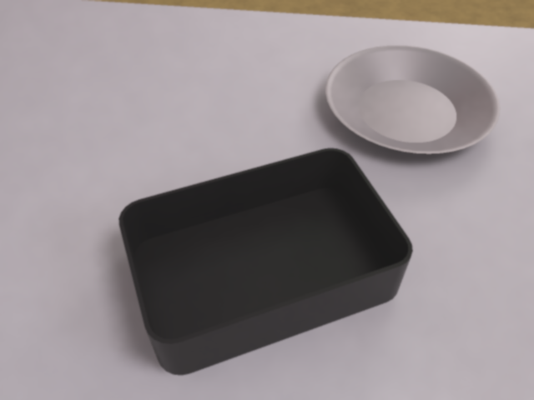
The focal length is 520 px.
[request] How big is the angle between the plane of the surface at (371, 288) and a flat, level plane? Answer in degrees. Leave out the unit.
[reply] 90
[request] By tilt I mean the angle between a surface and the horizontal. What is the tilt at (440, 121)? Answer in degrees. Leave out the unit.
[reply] 0
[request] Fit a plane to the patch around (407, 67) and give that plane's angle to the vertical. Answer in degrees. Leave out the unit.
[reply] 59
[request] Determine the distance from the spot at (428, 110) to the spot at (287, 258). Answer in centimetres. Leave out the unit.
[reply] 25.4
